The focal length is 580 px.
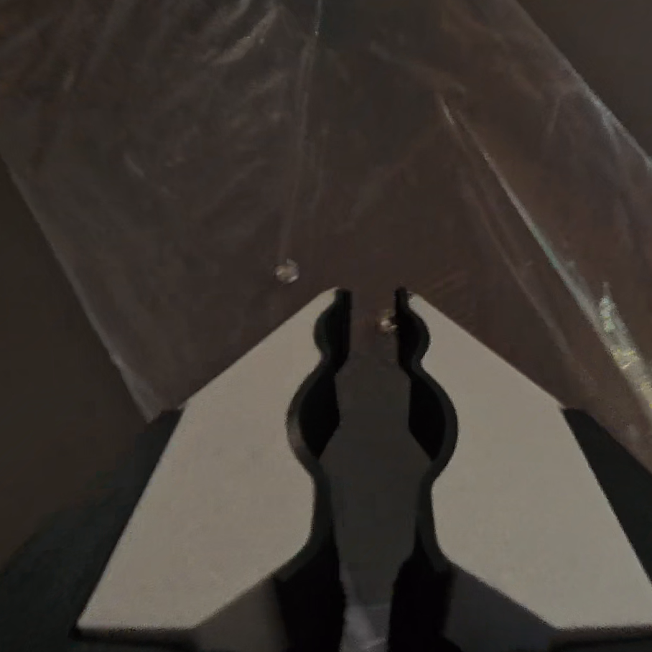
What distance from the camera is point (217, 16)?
21.8 centimetres

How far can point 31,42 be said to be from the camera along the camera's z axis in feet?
0.774

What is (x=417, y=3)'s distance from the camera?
20.0 centimetres

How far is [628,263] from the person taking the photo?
0.540 feet

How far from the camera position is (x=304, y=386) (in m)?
0.101

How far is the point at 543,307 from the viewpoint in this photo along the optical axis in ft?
0.552

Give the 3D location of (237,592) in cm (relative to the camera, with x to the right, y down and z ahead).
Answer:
(-1.0, 3.1, 6.7)

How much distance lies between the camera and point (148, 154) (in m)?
0.213

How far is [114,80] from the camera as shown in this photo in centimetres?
22.3

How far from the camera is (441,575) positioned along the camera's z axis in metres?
0.067
